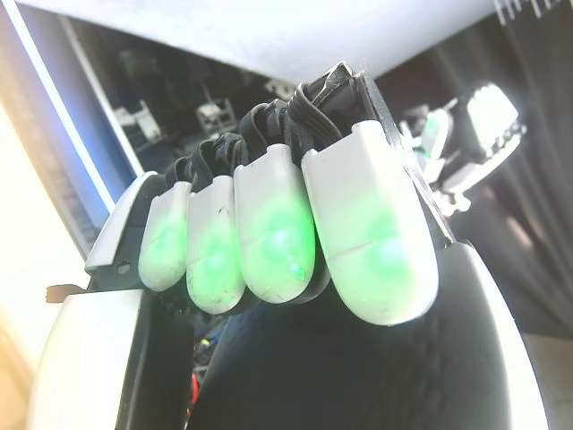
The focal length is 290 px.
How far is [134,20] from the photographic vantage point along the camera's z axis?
0.265 meters
